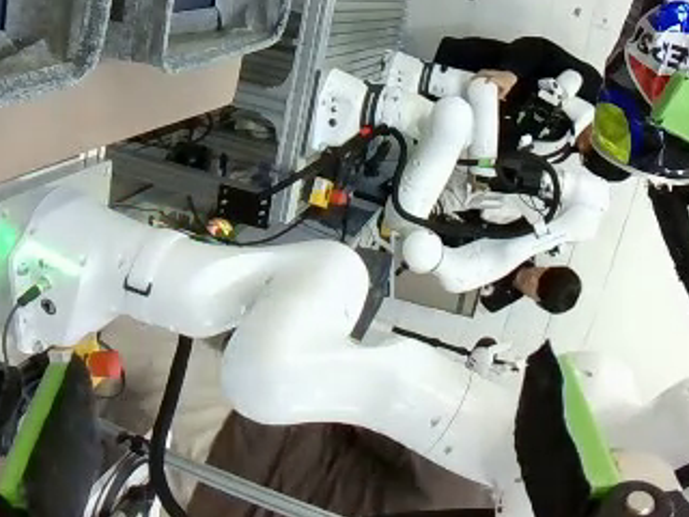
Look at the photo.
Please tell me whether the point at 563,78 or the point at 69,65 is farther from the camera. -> The point at 563,78.
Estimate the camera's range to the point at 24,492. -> 0.10 m.
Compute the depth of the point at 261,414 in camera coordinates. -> 0.79 m.
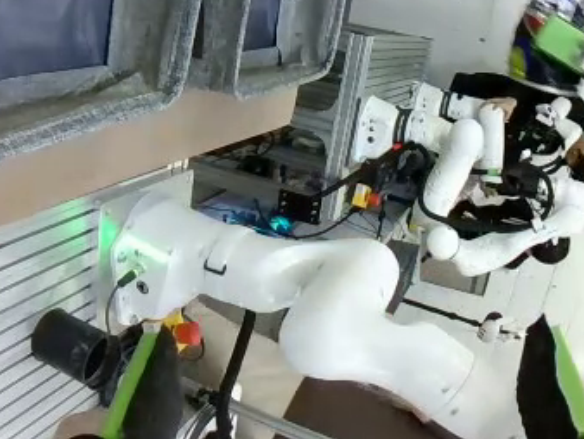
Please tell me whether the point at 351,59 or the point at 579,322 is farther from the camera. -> The point at 579,322.
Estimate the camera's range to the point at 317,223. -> 2.07 m.
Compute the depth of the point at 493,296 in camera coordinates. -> 3.44 m.
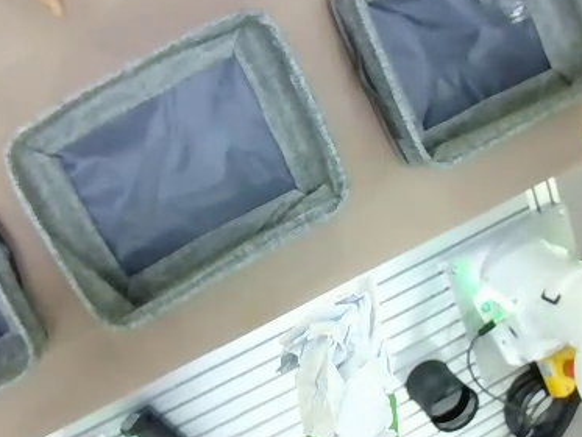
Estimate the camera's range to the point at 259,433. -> 0.83 m.
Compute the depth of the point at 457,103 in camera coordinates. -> 0.64 m.
